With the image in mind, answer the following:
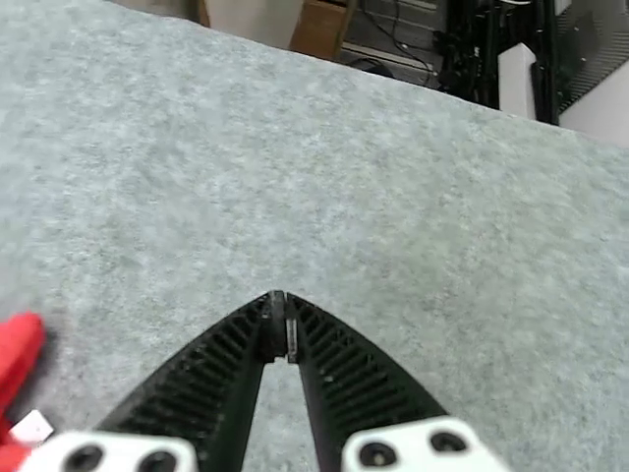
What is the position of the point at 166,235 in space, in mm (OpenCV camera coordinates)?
(-84, 3, 275)

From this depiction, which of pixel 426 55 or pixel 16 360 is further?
pixel 426 55

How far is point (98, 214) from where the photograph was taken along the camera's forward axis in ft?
0.907

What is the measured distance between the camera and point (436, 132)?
314 millimetres

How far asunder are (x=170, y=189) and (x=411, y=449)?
24.2 centimetres

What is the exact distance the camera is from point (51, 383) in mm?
244

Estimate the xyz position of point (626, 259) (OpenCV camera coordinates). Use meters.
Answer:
(0.214, 0.019, 0.297)

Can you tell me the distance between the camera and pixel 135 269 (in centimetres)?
26.7

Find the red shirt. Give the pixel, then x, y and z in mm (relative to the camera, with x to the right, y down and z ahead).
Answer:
[15,359], at (-146, 65, 227)

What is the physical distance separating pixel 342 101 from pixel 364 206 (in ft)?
0.266

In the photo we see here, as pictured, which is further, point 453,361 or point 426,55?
point 426,55

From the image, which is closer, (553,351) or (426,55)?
(553,351)

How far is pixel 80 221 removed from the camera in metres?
0.274

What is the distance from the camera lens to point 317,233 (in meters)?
0.281

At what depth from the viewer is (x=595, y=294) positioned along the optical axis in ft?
0.939

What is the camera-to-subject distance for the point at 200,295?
10.30 inches

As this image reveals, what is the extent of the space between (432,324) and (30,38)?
33.1 centimetres

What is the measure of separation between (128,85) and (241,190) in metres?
0.110
